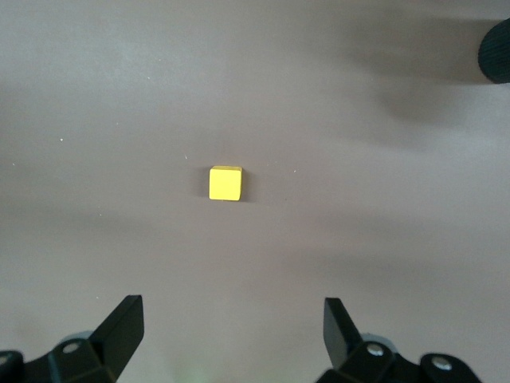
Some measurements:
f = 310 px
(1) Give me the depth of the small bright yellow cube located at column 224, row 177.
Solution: 50.0 cm.
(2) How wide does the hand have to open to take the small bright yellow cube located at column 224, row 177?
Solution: 5.0 cm.
